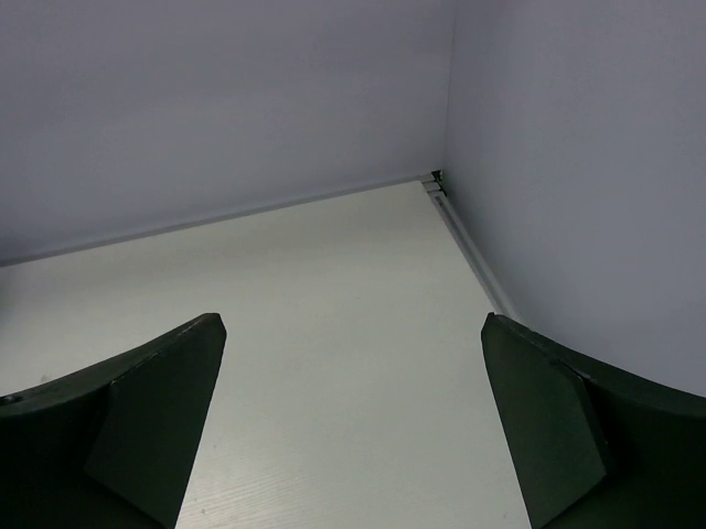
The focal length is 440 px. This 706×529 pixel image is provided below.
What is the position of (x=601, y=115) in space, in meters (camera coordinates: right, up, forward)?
(0.231, 0.135, 0.393)

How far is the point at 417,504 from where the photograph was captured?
1.428 feet

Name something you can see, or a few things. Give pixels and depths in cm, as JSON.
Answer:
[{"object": "thin rail", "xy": [469, 249], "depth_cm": 68.4}]

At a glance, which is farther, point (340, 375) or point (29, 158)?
point (29, 158)

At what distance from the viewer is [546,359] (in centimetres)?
9.8

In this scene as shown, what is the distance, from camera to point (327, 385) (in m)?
0.534

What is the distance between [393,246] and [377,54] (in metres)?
0.293

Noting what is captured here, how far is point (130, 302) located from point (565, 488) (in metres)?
0.678

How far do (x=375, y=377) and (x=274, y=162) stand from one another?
16.22 inches

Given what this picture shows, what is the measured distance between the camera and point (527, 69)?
492mm

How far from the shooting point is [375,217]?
74.0 cm

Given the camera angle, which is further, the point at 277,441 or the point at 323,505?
the point at 277,441

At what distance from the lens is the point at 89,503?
77 millimetres

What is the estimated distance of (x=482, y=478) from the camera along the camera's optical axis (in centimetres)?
44.6

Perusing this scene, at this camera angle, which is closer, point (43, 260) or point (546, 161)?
point (546, 161)

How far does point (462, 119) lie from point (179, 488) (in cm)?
68.3

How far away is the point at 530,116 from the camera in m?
0.506

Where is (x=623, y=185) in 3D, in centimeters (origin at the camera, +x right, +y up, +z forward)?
(24.6, 6.9, 38.5)
